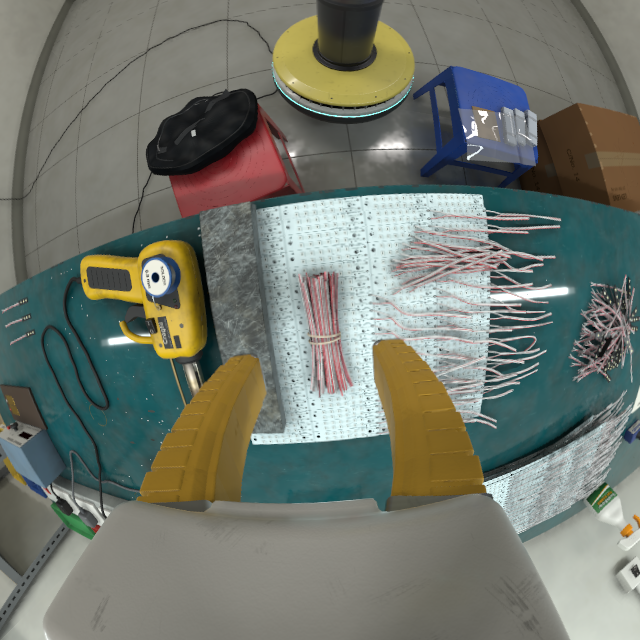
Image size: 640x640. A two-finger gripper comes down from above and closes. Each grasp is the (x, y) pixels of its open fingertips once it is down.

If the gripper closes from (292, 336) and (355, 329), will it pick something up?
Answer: Yes

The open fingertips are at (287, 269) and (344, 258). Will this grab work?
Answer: No

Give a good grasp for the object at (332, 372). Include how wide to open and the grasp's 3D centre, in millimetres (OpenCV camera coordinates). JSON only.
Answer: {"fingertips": [[296, 336], [351, 330]], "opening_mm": 52, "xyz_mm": [4, 13, 257]}

